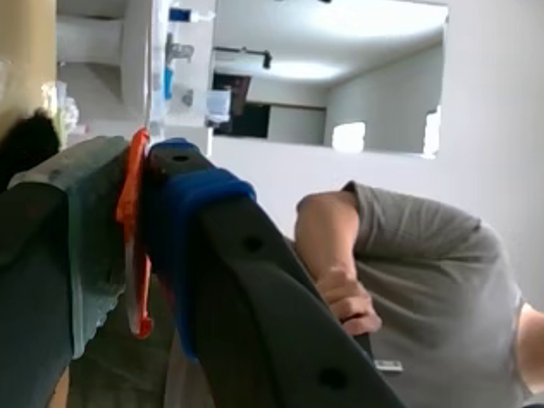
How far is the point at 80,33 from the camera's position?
225.0cm

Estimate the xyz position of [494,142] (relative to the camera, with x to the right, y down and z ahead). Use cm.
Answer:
(80.9, -23.2, 254.3)

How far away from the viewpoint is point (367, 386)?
6.7cm

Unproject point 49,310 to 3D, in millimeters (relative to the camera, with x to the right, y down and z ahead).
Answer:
(-30, 14, 89)

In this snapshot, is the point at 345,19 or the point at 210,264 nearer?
the point at 210,264

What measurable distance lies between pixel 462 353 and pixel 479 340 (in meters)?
0.03

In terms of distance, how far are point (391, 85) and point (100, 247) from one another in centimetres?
280.1

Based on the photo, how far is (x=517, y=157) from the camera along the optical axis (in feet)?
8.36

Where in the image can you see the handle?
[135, 231]

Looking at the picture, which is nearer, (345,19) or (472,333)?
(472,333)

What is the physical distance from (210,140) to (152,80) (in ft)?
0.94

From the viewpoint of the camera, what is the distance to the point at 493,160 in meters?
2.55

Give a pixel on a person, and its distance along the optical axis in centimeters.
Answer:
[450, 293], 104.0 centimeters

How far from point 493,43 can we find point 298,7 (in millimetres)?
737

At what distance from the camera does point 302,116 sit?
2807mm

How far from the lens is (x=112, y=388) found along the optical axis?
41.96 inches

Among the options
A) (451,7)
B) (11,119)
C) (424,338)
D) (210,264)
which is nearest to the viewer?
(210,264)

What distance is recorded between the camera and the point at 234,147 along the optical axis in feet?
8.21

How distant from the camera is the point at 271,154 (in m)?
2.51
